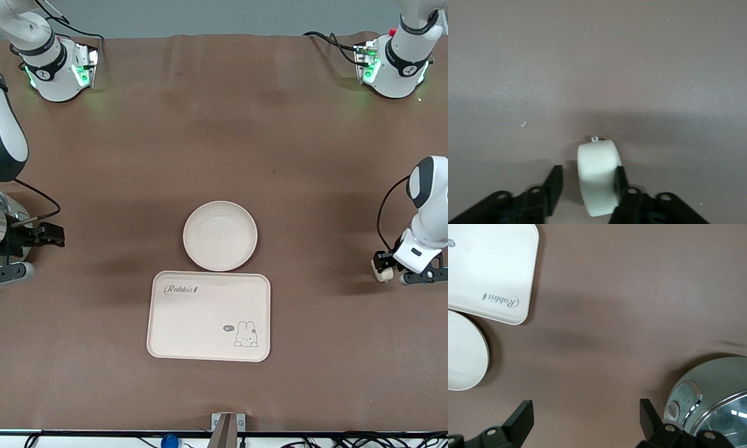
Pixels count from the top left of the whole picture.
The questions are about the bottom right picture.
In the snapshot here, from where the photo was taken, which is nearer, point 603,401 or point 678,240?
point 678,240

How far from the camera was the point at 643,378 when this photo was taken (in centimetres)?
40.3

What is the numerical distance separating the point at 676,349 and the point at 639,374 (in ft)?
0.314

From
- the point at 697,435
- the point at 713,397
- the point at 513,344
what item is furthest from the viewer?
the point at 513,344

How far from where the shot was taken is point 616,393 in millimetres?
419

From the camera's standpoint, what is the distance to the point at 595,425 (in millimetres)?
444

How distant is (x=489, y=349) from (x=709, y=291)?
50.4 cm

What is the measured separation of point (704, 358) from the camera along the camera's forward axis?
37.7 centimetres

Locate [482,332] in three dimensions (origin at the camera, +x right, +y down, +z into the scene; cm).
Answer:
(-27.8, -1.0, 43.0)

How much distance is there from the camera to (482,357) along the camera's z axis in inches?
17.07

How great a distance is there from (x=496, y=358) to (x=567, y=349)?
0.598 feet

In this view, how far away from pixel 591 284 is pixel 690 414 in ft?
0.973

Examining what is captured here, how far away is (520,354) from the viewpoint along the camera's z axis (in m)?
0.429

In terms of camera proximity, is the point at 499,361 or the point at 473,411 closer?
the point at 499,361

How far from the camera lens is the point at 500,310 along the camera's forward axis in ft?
1.341

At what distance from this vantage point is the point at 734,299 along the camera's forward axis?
34.6cm

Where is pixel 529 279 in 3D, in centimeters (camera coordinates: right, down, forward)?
(-14.9, -12.3, 38.5)
